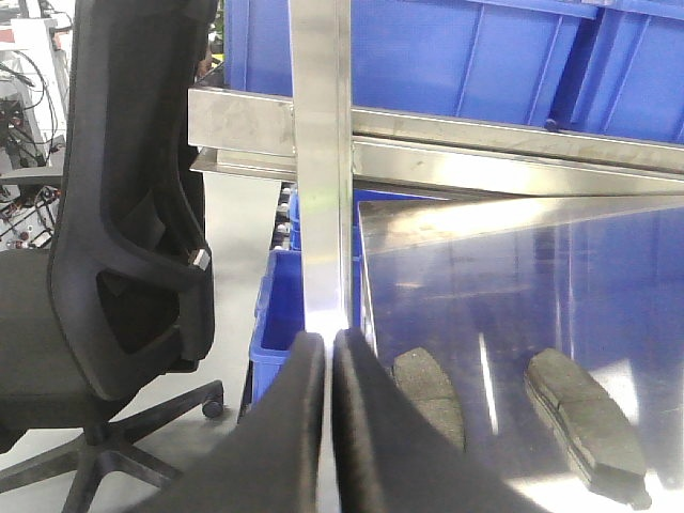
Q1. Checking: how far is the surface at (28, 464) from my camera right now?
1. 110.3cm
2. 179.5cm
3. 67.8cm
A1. 1

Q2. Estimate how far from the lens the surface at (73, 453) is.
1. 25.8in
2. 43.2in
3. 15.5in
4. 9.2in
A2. 2

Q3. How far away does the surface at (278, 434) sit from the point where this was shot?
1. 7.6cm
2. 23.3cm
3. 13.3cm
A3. 1

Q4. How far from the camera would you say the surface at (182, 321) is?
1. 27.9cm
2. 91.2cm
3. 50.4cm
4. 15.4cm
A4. 2

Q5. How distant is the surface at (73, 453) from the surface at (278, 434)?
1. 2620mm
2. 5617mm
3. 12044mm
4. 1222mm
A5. 4

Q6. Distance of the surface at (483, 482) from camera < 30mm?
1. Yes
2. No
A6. 2

